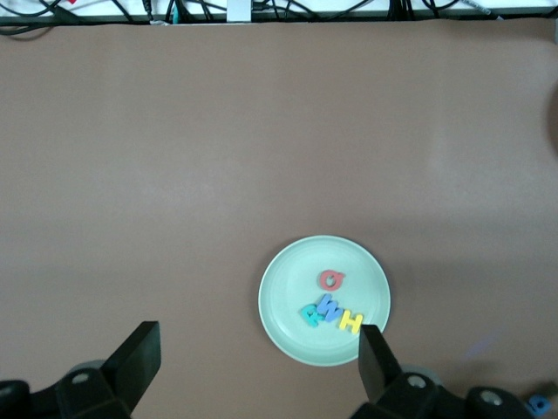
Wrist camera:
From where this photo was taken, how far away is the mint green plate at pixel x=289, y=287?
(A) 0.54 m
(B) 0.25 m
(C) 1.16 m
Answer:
(A)
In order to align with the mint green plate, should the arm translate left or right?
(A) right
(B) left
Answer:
(A)
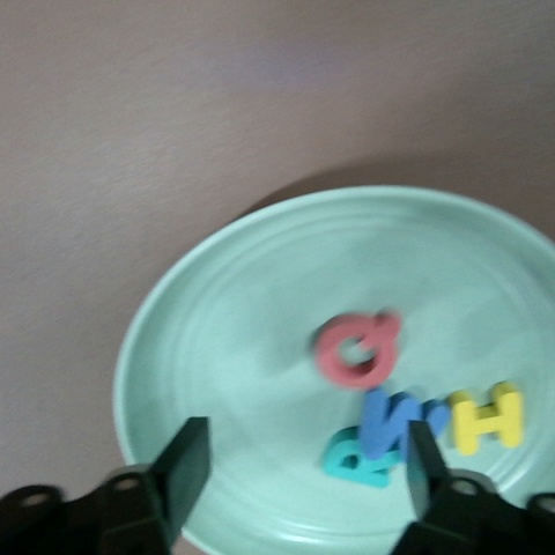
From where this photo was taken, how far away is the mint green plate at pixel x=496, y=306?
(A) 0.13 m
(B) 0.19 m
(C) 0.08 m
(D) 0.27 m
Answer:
(B)
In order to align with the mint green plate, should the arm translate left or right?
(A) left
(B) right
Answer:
(B)
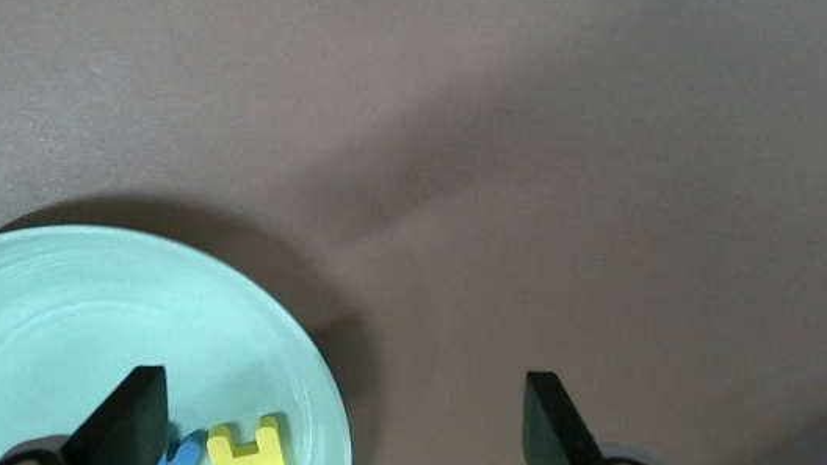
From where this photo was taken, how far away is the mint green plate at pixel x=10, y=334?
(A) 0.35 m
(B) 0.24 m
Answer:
(B)
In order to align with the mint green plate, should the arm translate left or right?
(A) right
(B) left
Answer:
(B)
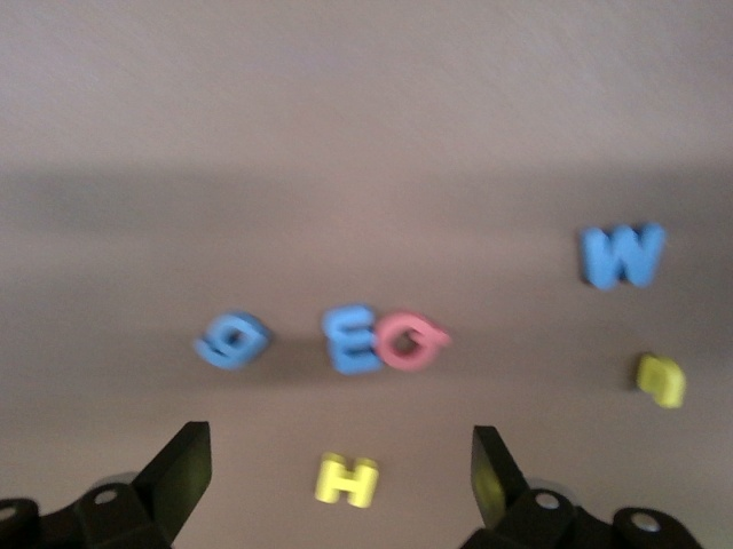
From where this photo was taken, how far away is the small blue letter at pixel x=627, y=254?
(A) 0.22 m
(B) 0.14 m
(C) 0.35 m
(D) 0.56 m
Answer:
(A)
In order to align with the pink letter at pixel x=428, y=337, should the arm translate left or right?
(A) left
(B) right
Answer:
(B)
